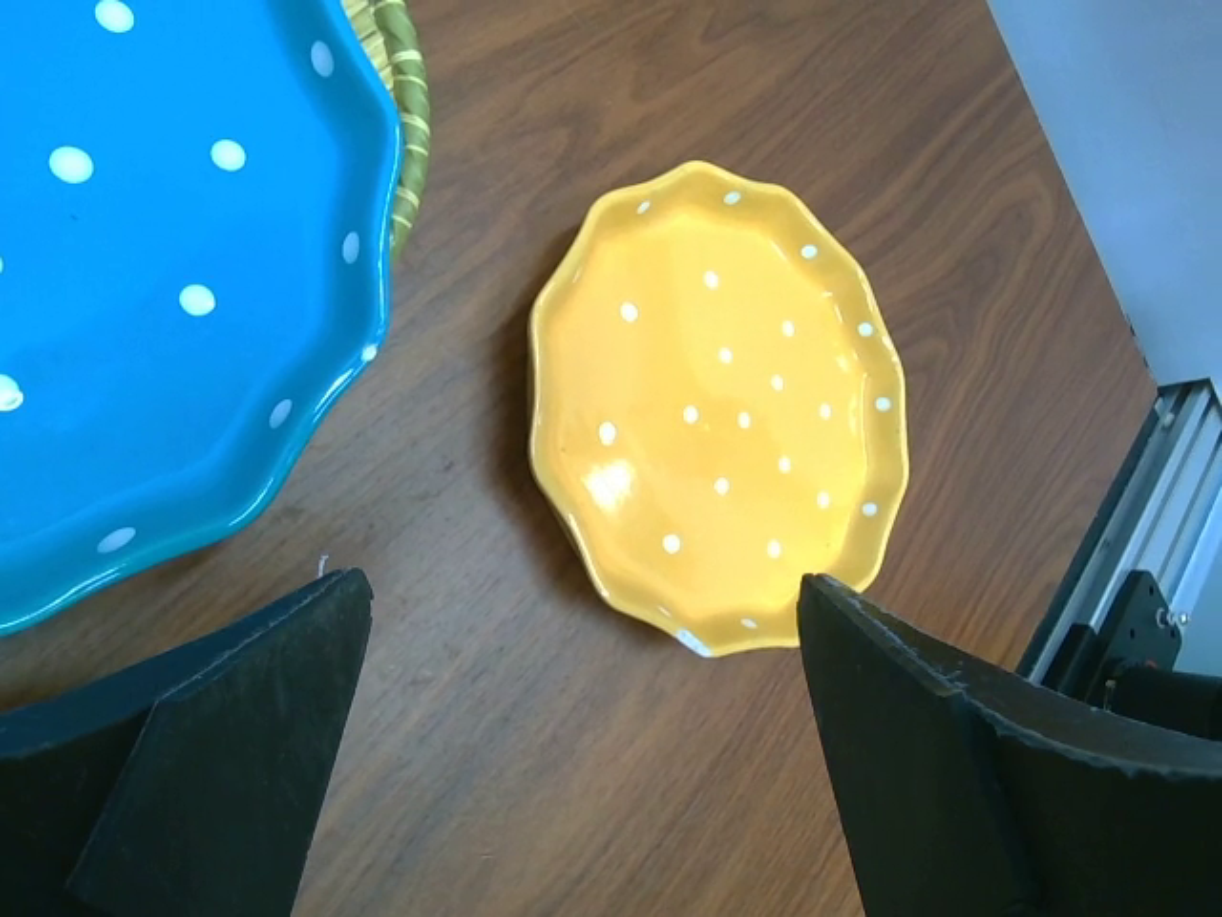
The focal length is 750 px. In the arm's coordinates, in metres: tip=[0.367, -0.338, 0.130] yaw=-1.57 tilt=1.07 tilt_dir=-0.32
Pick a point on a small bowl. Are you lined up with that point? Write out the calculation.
Small bowl: at (718, 440)
Where the gripper would land if lowered straight down: (421, 580)
Offset right in the image ~ 0.117 m
Offset up in the image ~ 0.056 m
Image right, in the arm's axes = (cos(yaw), sin(yaw)) = (cos(-1.57), sin(-1.57)) = (0.001, -1.000)
Image up, in the arm's axes = (-sin(yaw), cos(yaw)) = (1.000, 0.001)
Move = offset right * image right + offset up * image up = 0.117 * (0.001, -1.000) + 0.056 * (1.000, 0.001) = (0.056, -0.117) m
Target = tip + move = (0.367, -0.338) + (0.056, -0.117) = (0.423, -0.455) m
Length of the move = sqrt(0.056**2 + (-0.117)**2) = 0.130 m
Lined up (within 0.02 m)? 0.130 >= 0.02, so no
